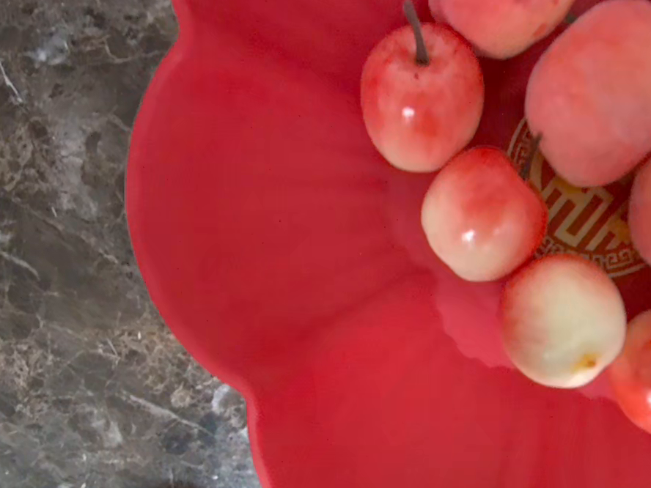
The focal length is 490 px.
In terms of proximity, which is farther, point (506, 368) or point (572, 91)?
point (506, 368)

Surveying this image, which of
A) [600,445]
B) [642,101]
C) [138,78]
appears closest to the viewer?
[642,101]

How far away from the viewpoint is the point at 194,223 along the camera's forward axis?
0.148 m

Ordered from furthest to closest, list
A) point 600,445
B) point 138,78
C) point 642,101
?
point 138,78, point 600,445, point 642,101

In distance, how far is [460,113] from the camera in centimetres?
13.5

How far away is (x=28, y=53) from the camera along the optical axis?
0.218m

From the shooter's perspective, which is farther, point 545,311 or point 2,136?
point 2,136

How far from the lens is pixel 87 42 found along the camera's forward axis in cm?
20.9

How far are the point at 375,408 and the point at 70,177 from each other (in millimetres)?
147

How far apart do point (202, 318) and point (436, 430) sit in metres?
0.077

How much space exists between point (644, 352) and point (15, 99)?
0.238m

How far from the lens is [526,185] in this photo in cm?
12.9

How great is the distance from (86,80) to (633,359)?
0.209 meters

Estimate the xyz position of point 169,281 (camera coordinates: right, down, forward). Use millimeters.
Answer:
(-41, 10, 143)

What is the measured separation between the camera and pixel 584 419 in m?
0.144

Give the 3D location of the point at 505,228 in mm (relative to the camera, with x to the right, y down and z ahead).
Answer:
(49, -4, 129)

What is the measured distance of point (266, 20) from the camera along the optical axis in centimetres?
14.7

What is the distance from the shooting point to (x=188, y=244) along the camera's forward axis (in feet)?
0.481

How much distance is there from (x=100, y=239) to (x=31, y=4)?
8.3cm

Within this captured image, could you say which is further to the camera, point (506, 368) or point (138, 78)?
point (138, 78)

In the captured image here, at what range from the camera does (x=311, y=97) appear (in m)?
0.158

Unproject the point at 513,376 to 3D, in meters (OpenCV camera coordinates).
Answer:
(0.064, 0.042, 0.156)

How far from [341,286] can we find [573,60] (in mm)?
87
